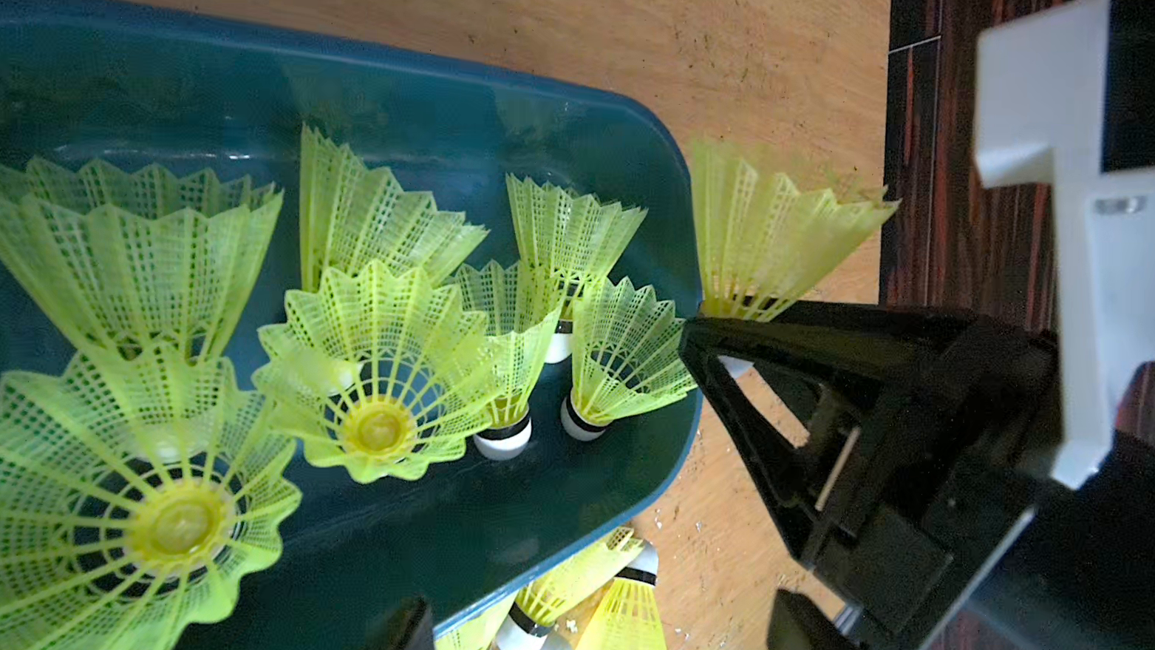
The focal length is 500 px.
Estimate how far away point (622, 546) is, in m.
0.287
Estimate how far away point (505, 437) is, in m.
0.219
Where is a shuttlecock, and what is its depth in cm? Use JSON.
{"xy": [378, 376], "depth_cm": 17.6}
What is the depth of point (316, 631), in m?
0.159
